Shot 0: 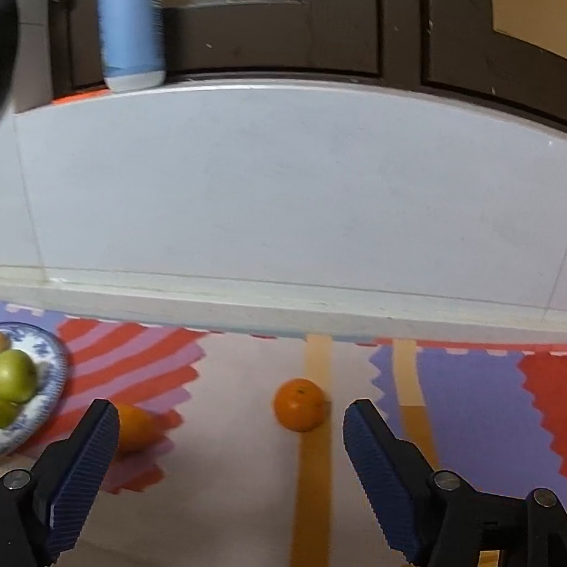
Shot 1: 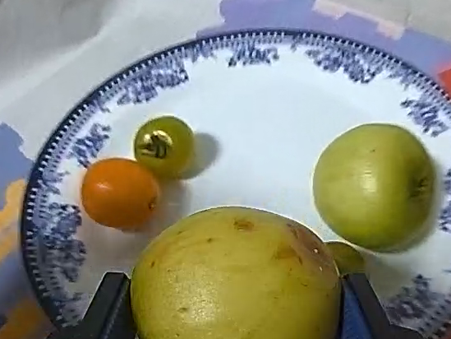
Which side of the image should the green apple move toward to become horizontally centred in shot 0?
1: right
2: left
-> 1
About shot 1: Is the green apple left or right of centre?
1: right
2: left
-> 1
